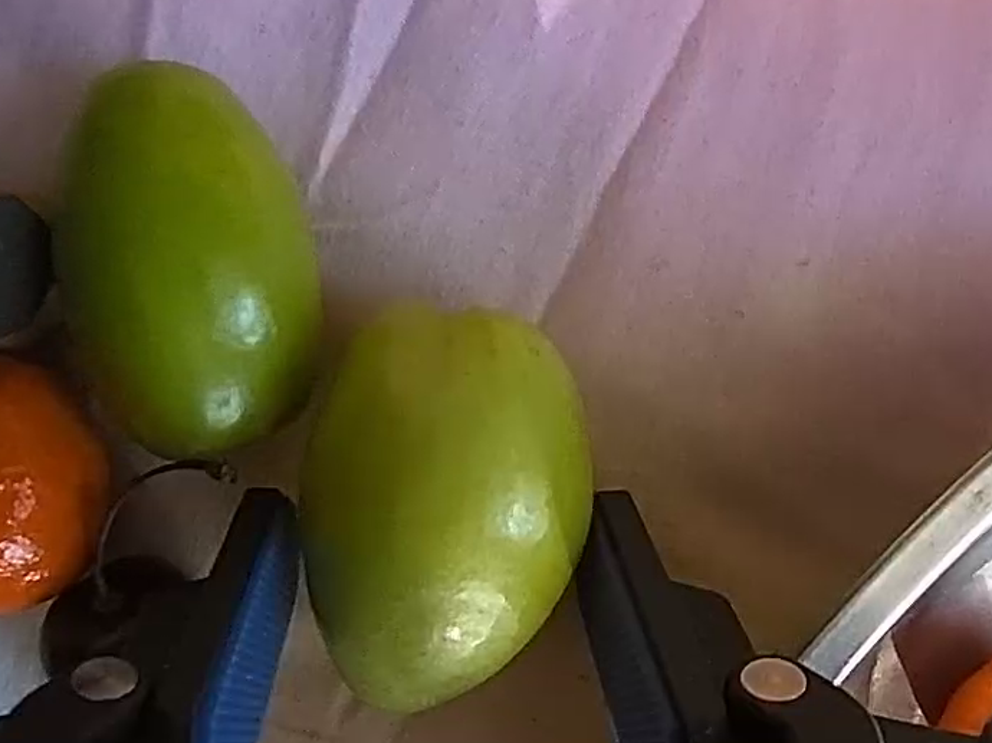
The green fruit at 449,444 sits 97 millimeters from the camera.
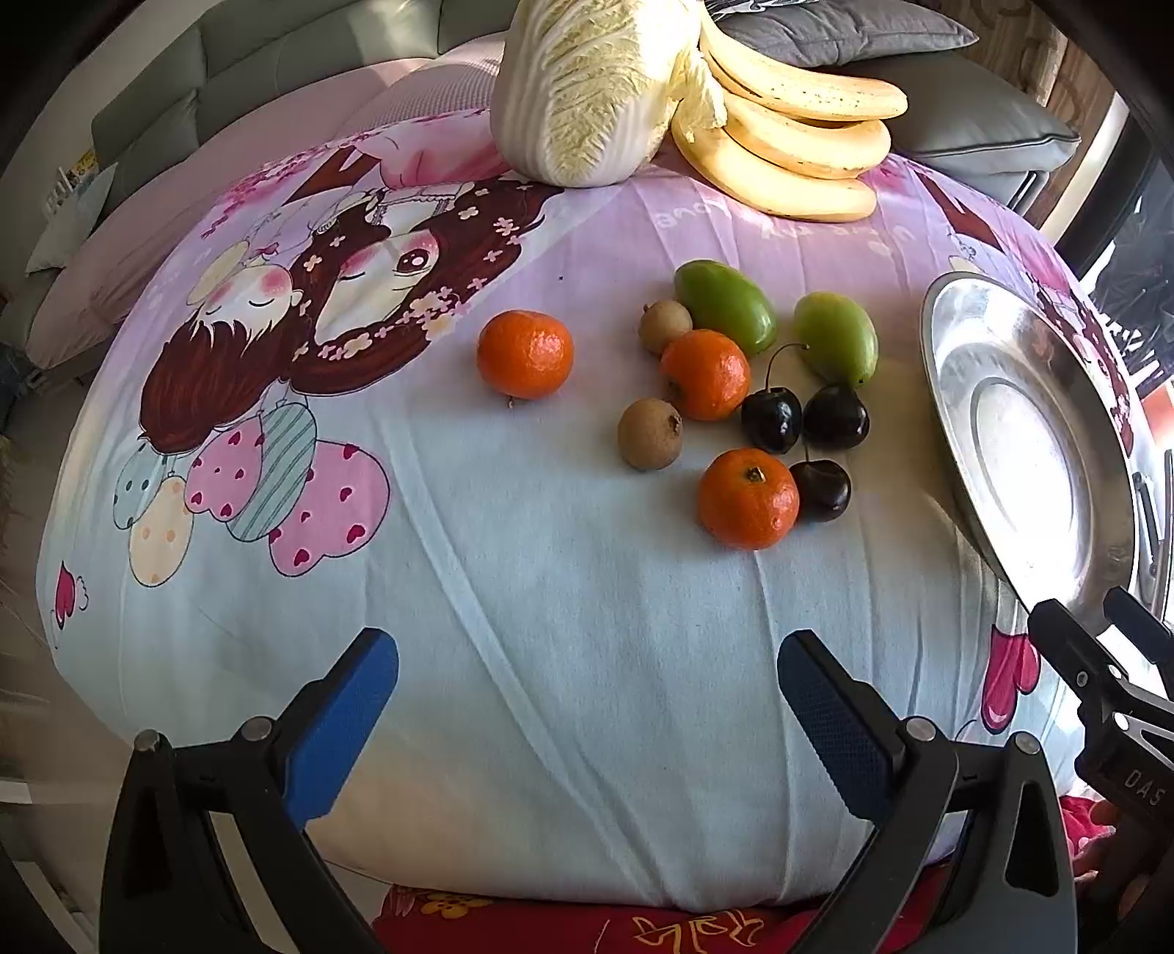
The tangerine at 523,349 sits 162 millimeters from the camera.
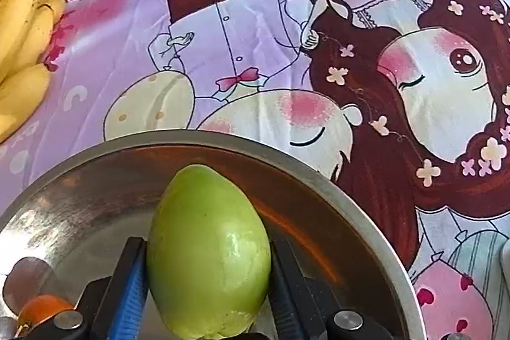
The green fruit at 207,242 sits 100 millimeters from the camera.
